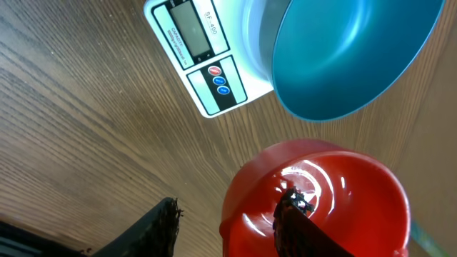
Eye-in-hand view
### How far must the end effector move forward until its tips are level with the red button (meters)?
0.192

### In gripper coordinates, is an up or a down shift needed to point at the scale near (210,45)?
up

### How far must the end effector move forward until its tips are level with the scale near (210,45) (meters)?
0.182

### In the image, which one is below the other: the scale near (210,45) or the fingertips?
the fingertips

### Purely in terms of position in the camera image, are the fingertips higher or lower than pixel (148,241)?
higher

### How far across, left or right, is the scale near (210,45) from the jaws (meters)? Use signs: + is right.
-0.019

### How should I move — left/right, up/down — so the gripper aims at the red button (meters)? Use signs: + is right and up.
-0.015, +0.016

